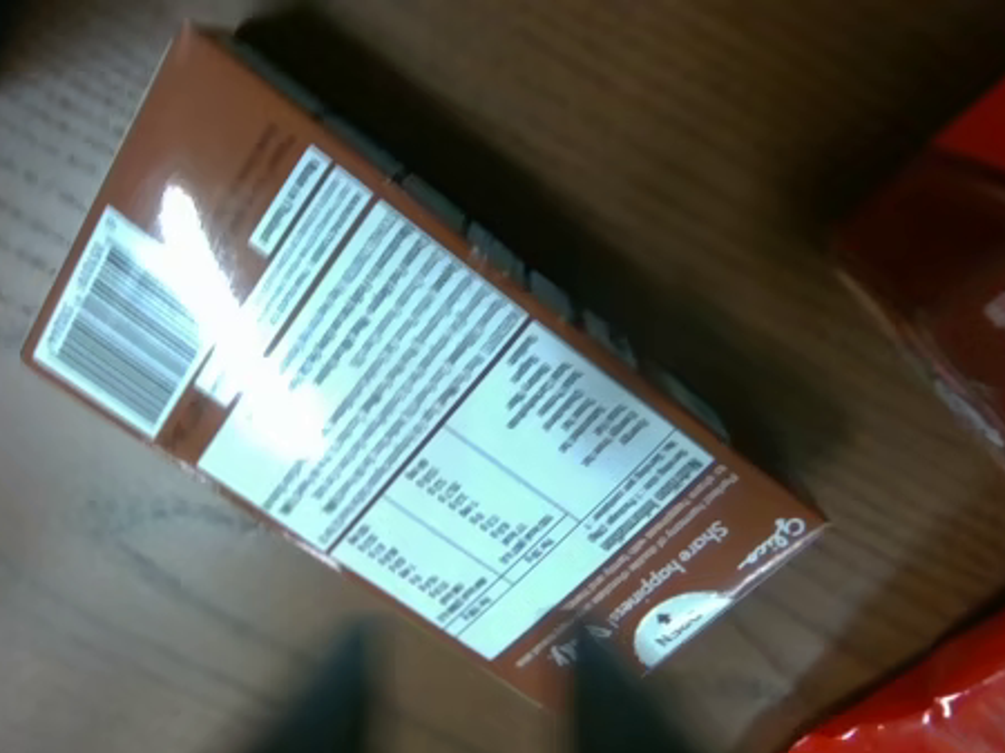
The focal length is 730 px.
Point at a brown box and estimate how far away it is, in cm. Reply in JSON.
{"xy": [284, 325], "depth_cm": 13.5}
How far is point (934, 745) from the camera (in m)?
0.17
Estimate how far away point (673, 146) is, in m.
0.14
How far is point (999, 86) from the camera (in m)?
0.11
